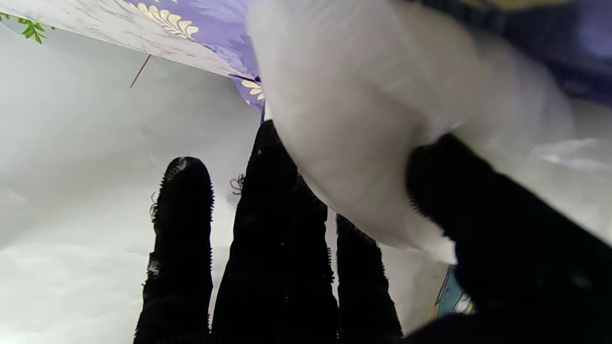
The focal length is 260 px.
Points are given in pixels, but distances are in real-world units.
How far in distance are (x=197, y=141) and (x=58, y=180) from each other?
257 millimetres

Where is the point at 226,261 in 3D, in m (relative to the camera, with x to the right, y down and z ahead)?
(-0.203, 0.242, 0.723)

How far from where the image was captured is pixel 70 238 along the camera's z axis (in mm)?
502

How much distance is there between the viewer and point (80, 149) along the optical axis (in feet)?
1.588

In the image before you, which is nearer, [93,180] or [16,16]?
[16,16]

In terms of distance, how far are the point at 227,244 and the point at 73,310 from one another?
0.344 metres

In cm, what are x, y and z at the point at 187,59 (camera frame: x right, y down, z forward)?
(-16.9, -17.3, 39.3)

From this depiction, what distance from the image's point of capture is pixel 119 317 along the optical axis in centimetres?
61.3

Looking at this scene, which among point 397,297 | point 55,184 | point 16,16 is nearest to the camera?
point 16,16

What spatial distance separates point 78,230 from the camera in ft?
1.657

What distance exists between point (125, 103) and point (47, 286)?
1.290 ft

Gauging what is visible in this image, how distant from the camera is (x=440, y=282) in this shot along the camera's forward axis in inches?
41.56

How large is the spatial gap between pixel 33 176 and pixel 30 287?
0.727ft

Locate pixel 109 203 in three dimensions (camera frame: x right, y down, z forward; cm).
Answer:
(-38.2, 5.8, 52.0)

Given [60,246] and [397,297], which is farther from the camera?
[397,297]

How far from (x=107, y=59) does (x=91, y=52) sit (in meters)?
0.024

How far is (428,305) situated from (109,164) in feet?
3.869

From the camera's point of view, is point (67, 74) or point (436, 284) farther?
point (436, 284)

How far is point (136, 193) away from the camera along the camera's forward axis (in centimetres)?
53.9

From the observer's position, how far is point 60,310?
0.535 metres

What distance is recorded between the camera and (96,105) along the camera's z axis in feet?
1.586

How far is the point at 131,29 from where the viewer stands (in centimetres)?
28.8

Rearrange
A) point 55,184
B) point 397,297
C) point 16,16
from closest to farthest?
point 16,16
point 55,184
point 397,297
